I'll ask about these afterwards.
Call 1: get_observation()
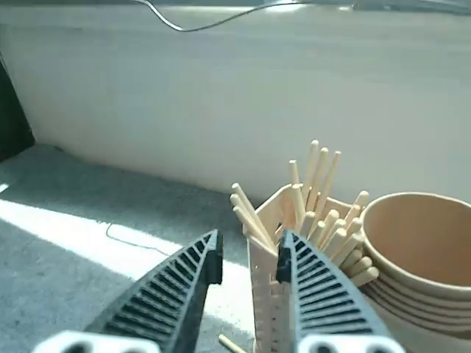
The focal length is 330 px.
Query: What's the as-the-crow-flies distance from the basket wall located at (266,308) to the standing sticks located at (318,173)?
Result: Around 11.0 centimetres
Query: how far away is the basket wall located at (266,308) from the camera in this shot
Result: Around 25.2 centimetres
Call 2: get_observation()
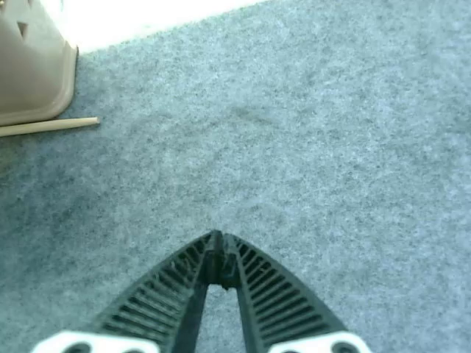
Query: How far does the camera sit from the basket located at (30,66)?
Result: Around 17.9 centimetres
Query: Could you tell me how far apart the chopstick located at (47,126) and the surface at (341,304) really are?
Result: Around 18.9 centimetres
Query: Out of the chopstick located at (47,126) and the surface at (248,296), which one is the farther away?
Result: The chopstick located at (47,126)
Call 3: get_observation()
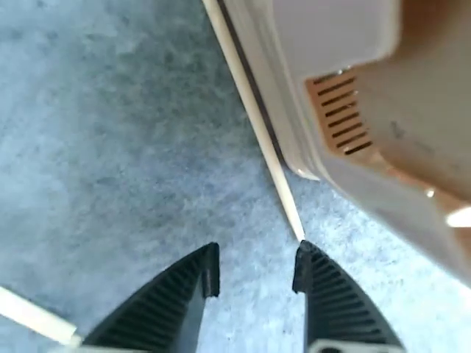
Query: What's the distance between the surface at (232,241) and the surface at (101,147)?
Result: Around 6.9 centimetres
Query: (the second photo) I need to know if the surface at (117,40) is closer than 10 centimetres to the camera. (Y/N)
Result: N
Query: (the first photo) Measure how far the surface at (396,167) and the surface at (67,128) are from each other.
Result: Around 55.9 centimetres
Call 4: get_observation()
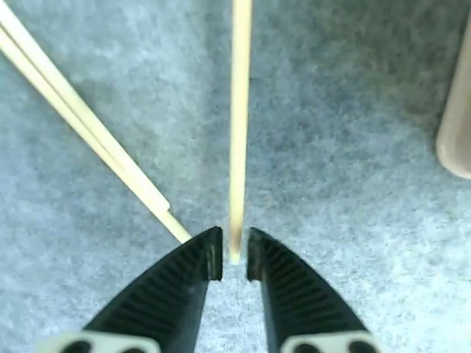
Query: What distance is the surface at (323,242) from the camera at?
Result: Around 16.2 centimetres
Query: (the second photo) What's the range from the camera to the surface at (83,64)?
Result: Around 22.2 centimetres
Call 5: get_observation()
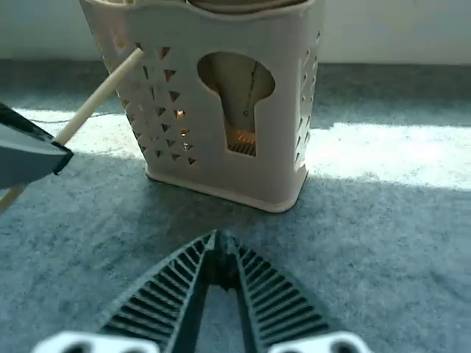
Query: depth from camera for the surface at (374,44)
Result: Around 41.8 centimetres
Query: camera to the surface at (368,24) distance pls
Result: Around 40.2 centimetres
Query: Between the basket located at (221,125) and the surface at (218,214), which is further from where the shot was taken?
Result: The surface at (218,214)
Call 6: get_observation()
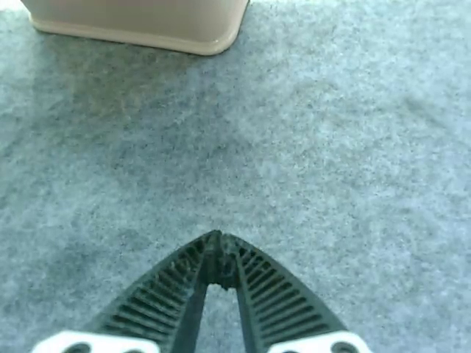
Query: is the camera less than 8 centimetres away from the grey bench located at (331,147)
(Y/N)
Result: N
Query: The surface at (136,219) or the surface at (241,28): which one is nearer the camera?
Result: The surface at (136,219)
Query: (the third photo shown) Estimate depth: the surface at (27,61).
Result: Around 12.1 centimetres
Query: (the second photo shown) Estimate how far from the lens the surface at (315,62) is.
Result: Around 21.3 centimetres
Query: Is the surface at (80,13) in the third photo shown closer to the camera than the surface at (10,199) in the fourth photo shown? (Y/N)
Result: Y
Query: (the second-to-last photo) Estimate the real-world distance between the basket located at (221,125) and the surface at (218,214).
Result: Around 8.1 centimetres
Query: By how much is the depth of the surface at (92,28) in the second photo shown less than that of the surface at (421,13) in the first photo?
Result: 4.8 centimetres
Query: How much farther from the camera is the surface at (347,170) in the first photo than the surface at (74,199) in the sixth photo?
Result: 25.0 centimetres
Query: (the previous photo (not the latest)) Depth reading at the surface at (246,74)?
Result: Around 19.1 centimetres
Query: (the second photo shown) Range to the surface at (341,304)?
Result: Around 15.3 centimetres
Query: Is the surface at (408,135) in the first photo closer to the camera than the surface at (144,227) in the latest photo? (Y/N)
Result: N
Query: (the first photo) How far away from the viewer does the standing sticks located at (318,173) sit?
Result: Around 24.6 centimetres
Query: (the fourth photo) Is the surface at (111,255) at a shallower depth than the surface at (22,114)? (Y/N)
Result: N
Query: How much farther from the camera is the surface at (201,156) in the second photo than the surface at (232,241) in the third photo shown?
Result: 3.5 centimetres
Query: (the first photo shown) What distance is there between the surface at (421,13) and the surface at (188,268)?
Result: Around 29.9 centimetres
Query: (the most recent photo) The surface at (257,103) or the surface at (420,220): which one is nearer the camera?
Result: The surface at (420,220)
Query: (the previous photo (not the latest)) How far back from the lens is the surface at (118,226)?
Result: Around 26.7 centimetres
